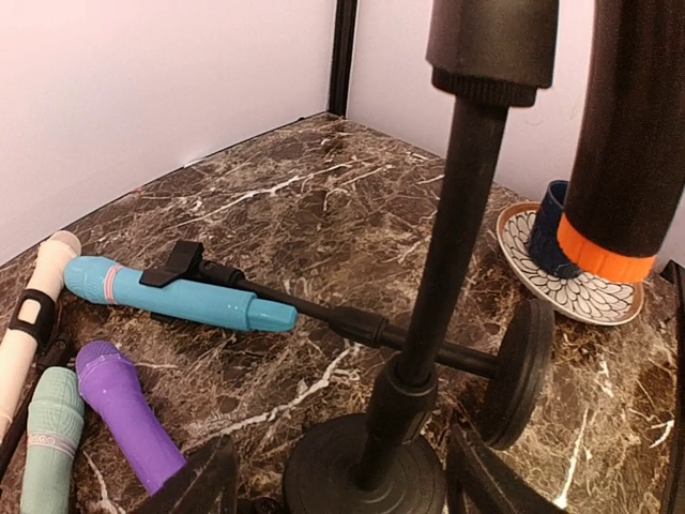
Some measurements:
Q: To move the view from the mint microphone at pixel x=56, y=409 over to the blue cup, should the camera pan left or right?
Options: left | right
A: right
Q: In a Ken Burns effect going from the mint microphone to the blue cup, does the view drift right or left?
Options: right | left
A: right
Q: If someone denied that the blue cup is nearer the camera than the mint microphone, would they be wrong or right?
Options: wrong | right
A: right
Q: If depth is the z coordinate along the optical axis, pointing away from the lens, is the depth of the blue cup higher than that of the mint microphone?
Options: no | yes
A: yes
